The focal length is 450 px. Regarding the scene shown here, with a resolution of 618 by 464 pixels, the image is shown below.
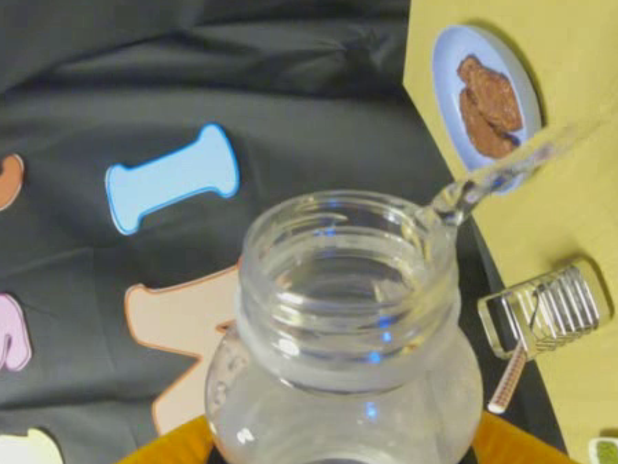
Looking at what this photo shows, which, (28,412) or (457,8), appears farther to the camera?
(28,412)

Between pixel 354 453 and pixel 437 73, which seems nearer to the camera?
pixel 354 453

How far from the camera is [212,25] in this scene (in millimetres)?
1059

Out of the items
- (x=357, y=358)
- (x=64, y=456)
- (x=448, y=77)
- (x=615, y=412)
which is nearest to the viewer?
(x=357, y=358)

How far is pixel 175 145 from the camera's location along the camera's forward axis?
0.95m

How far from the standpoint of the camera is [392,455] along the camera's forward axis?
3.53 inches

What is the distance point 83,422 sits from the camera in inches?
30.10

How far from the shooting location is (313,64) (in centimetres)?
95.0

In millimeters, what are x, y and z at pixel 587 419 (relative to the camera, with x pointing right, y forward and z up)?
(329, 424, -262)

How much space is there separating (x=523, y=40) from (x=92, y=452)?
1.03 metres

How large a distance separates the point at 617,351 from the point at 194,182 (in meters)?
0.81

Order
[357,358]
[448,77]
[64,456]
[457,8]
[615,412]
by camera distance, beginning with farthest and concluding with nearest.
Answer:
[64,456] > [448,77] > [457,8] > [615,412] > [357,358]

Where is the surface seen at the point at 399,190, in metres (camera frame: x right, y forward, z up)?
(0.164, 0.804, 0.086)

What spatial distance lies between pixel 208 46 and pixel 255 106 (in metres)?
0.31

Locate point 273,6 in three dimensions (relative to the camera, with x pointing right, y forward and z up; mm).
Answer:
(-104, 1023, 662)

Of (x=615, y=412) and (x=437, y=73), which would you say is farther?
(x=437, y=73)

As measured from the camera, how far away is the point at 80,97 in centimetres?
109.9

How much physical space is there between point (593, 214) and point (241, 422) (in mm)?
354

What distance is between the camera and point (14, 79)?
3.896 feet

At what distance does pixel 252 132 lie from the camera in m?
0.91

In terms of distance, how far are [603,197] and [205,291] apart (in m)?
0.67

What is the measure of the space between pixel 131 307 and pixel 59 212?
374 mm

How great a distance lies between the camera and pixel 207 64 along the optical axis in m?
1.04
